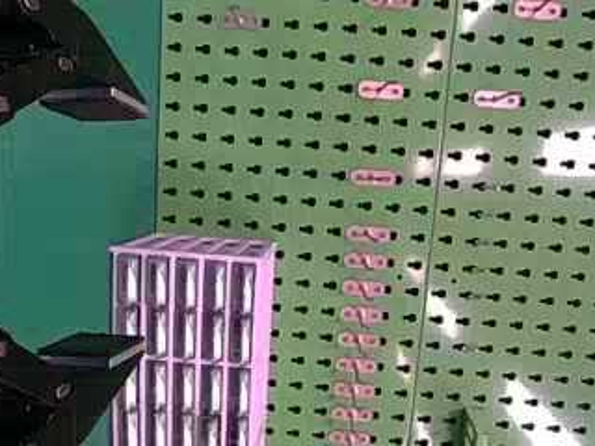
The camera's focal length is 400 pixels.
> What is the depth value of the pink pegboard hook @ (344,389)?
~700 mm
